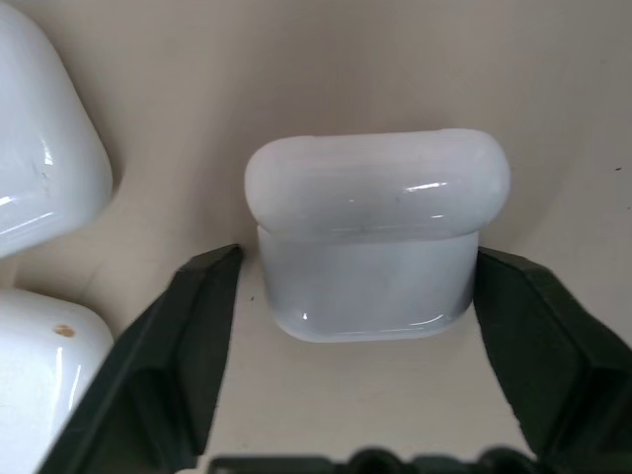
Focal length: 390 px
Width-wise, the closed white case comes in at 5 centimeters.
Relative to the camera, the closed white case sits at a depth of 8 centimeters.
